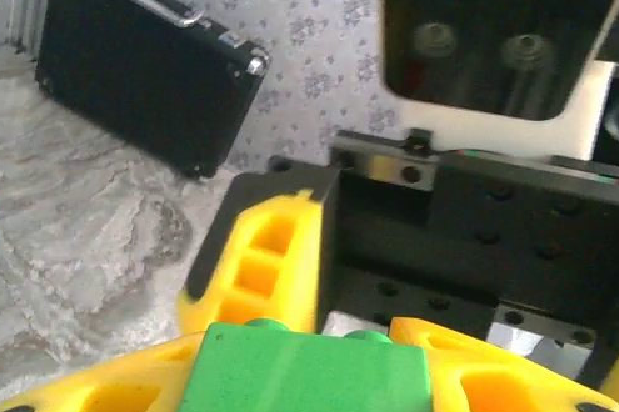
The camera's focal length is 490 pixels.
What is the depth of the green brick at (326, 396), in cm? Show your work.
Physical size ≈ 3.0 cm
Edges: (183, 396), (432, 396)
Size in the image = 432 - 183 = 249 px
Depth = focal length × physical size / size in the image = 490 × 3.0 / 249 = 5.9 cm
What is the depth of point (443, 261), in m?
0.15
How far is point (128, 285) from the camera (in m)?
0.54
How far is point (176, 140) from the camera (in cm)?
69.1
